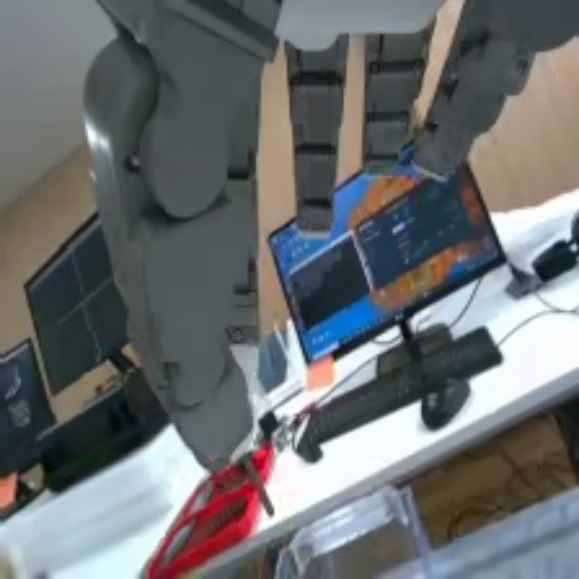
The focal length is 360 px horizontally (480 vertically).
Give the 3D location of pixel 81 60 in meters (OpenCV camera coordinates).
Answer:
(-1.711, -1.385, 2.835)

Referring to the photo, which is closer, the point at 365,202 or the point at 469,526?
the point at 365,202

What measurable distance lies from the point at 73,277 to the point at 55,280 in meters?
0.102

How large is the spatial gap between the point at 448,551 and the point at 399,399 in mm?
449

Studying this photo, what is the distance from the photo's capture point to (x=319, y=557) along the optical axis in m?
0.271

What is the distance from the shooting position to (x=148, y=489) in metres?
0.931

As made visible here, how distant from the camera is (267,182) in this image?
268.9cm

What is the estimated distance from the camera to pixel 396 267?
0.926 m

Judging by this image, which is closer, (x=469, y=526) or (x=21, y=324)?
(x=469, y=526)

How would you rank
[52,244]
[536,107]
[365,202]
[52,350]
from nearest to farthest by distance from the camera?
[365,202] < [52,350] < [536,107] < [52,244]

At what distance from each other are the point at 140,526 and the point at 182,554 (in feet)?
1.334

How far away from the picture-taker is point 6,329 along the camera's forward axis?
311.0 cm

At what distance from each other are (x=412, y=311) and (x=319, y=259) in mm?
271

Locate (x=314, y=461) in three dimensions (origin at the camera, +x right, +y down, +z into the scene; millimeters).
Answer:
(42, 265, 717)

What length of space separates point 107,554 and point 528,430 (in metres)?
1.541

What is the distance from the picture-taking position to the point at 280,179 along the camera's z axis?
105.43 inches

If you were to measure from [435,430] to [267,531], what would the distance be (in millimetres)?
309

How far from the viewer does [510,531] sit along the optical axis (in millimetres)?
267

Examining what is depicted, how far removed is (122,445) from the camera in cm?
98.0

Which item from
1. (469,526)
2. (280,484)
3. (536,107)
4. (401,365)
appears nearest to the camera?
(280,484)

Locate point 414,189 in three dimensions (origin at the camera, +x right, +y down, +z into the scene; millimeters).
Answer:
(315, -192, 915)

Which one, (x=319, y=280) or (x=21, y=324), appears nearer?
(x=319, y=280)

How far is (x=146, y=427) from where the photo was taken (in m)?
0.964
